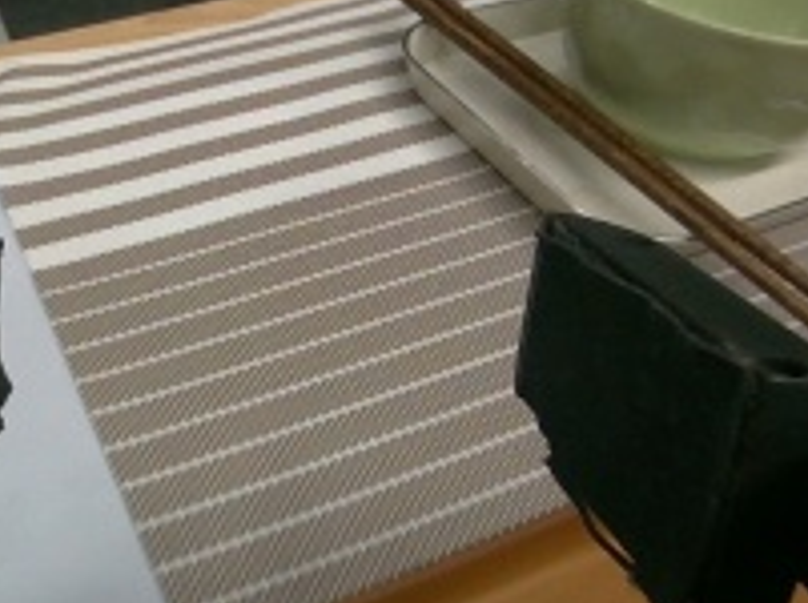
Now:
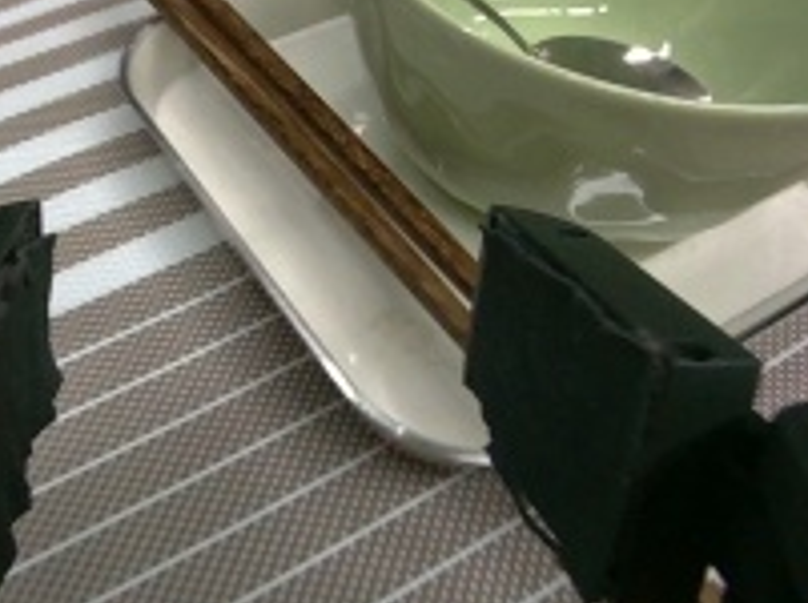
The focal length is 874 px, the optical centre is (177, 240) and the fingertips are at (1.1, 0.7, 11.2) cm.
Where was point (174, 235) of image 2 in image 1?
[434, 146]
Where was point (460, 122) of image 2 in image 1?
[645, 71]
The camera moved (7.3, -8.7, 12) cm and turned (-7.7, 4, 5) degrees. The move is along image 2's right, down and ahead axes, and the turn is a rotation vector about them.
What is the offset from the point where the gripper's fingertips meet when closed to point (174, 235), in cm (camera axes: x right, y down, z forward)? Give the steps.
Same point in image 1: (434, 146)
Lens distortion: small
Without the rotation = (434, 146) rotated by (7.7, -4, -5) degrees = (360, 8)
Disparity in y = 8 - 235 = -227 px
Pixels from centre = 8 - 240 = -232 px
Depth = (focal length * move down - pixels from centre * move ahead) / disparity = (874 * (-8.7) - (-232) * 12) / (-227) = (-7603.8 - (-2784)) / (-227) = -4819.8 / (-227) = 21.2 cm
Right of the camera = (x - centre x) * depth / focal length = (174 - 177) * 21.2 / 874 = -0.1 cm
Down from the camera = (y - centre y) * depth / focal length = (235 - 240) * 21.2 / 874 = -0.1 cm
From the fingertips = (right, down, depth) - fingertips = (-0.1, -0.1, 21.2) - (1.1, 0.7, 11.2) = (-1.2, -0.8, 10.0) cm
Between the fingers? no
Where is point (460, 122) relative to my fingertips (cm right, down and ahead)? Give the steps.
Same point in image 1: (645, 71)
Lens distortion: small
Without the rotation = (645, 71) rotated by (7.7, -4, -5) degrees = (564, -85)
Disparity in y = -85 - 122 = -207 px
Pixels from centre = -85 - 240 = -325 px
Depth = (focal length * move down - pixels from centre * move ahead) / disparity = (874 * (-8.7) - (-325) * 12) / (-207) = (-7603.8 - (-3900)) / (-207) = -3703.8 / (-207) = 17.9 cm
Right of the camera = (x - centre x) * depth / focal length = (460 - 177) * 17.9 / 874 = 5.8 cm
Down from the camera = (y - centre y) * depth / focal length = (122 - 240) * 17.9 / 874 = -2.4 cm
From the fingertips = (right, down, depth) - fingertips = (5.8, -2.4, 17.9) - (1.1, 0.7, 11.2) = (4.7, -3.1, 6.7) cm
Between the fingers? no
